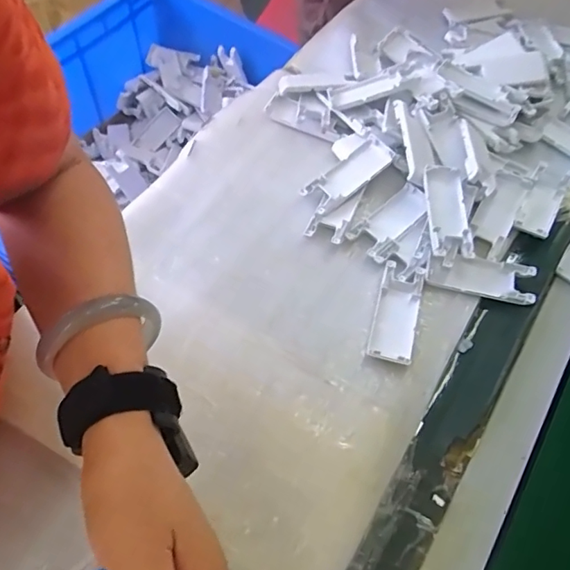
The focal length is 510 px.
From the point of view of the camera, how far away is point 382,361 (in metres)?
0.462

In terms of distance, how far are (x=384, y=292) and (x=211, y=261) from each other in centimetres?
17.2

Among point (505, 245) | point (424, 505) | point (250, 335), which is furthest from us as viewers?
point (505, 245)

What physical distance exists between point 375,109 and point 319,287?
0.237 meters

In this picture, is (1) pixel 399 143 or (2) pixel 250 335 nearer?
(2) pixel 250 335

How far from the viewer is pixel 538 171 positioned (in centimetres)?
59.2

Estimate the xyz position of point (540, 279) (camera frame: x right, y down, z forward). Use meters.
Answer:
(0.252, -0.005, 0.501)

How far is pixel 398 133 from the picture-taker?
563 millimetres

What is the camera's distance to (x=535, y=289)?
1.649 feet

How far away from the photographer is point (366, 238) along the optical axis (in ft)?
1.721

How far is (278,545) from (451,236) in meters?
0.319

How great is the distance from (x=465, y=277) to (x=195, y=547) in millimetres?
381

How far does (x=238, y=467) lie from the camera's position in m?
0.407

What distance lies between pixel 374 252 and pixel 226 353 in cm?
18.3

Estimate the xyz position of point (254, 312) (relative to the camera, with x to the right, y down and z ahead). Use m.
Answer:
(-0.029, 0.026, 0.477)

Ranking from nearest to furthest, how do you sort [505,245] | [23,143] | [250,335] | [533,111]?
[23,143] → [250,335] → [505,245] → [533,111]

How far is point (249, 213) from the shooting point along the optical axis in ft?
1.774

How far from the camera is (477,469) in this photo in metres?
0.427

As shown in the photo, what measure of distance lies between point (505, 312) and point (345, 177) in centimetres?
21.4

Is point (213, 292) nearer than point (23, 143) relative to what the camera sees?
No

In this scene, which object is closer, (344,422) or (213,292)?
(344,422)

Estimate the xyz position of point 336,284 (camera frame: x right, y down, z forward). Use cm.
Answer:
(5.1, 0.0, 50.3)

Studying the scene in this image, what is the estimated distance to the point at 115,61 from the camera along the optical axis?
0.888 meters
